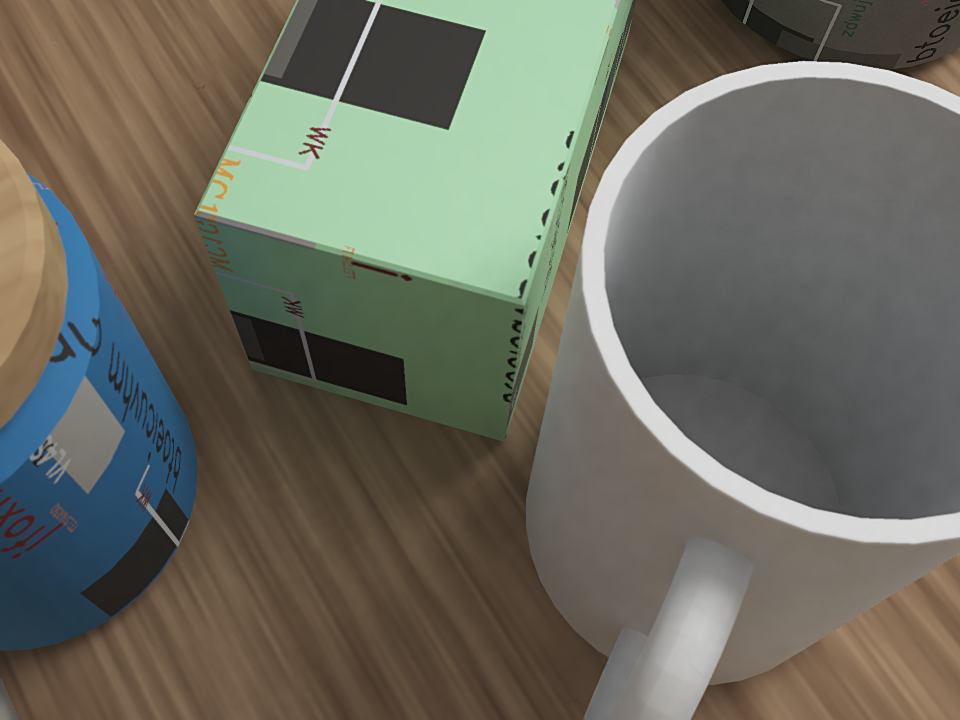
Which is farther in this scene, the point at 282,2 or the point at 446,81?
the point at 282,2

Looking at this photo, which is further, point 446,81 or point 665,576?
point 446,81

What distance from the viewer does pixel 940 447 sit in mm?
203

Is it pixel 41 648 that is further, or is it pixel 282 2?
pixel 282 2

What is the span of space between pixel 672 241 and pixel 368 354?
7.2 cm

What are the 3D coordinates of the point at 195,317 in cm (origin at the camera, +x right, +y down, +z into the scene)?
(-7.1, -1.1, 27.5)

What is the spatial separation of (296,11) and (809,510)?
0.15 meters

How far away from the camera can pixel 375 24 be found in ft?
0.74

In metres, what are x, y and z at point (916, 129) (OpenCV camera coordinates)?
(0.068, -0.036, 0.173)

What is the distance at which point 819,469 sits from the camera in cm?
25.9

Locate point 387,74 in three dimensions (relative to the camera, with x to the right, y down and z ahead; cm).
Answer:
(-1.8, -5.7, 22.0)

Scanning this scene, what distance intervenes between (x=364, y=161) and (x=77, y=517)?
83 millimetres

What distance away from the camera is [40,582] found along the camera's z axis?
0.663ft

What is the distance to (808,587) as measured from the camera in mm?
160

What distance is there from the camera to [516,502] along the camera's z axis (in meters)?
0.26

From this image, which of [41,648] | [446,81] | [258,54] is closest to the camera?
[446,81]

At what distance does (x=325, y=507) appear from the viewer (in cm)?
25.6

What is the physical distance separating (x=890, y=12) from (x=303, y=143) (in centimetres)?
16.6

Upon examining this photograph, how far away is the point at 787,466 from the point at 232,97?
17.6 cm

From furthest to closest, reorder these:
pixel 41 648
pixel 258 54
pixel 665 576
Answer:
pixel 258 54, pixel 41 648, pixel 665 576

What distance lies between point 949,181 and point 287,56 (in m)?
0.13

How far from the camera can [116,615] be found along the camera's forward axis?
0.24m

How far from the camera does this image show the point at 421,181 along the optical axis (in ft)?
0.69
